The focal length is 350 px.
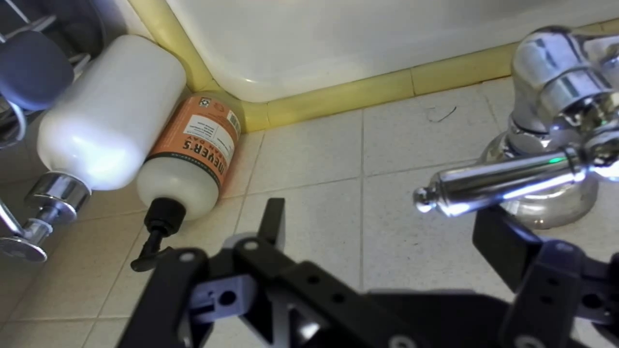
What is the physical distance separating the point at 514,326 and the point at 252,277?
0.068 meters

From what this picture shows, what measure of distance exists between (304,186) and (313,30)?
0.150 metres

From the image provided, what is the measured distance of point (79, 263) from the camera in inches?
13.43

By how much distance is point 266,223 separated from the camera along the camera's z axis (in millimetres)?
131

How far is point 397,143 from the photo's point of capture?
1.000 ft

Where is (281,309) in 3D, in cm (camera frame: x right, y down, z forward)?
(-0.8, 3.6, 9.5)

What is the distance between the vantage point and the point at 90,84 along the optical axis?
0.261m

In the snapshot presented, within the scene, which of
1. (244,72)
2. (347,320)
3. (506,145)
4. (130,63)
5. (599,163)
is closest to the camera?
(347,320)

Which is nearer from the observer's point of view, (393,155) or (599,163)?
(599,163)

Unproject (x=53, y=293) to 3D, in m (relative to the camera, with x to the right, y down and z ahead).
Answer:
(-0.236, 0.108, 0.325)

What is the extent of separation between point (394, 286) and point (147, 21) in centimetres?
29.8

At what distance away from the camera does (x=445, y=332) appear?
0.270ft

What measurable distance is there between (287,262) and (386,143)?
0.222 meters

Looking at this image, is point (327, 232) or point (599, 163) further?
point (327, 232)

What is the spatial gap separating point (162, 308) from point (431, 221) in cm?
19.7

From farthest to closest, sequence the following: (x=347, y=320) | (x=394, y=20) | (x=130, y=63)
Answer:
(x=394, y=20)
(x=130, y=63)
(x=347, y=320)

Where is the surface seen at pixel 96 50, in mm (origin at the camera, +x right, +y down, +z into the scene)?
(-182, -105, 301)

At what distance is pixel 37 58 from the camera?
0.724 feet

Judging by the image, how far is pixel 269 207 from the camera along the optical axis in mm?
144

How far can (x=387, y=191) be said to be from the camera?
0.899 feet

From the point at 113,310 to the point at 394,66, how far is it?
0.327m

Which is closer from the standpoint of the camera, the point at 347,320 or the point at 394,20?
the point at 347,320

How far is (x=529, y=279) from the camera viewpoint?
3.63 inches
